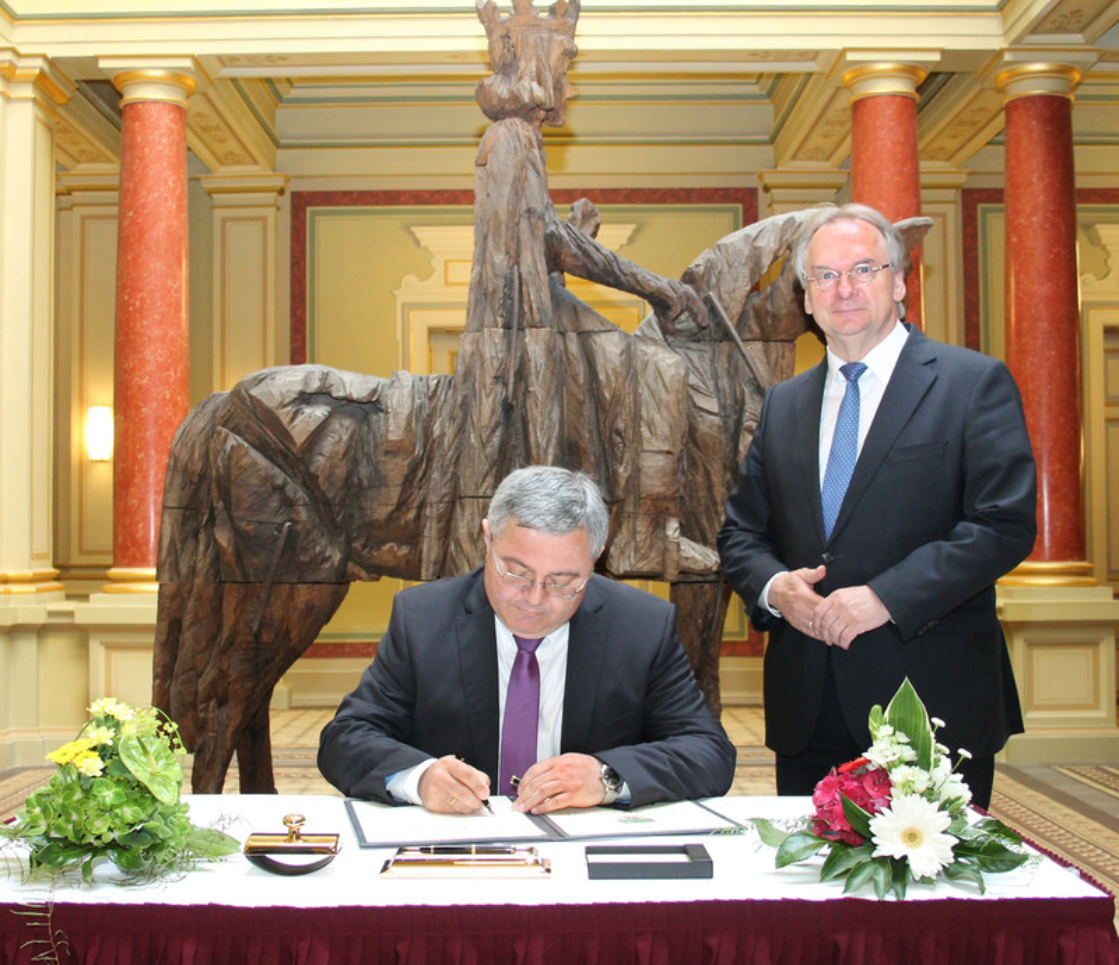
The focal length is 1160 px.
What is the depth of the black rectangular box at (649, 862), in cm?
157.6
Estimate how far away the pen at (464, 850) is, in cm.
165.1
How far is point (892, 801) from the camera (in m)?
1.539
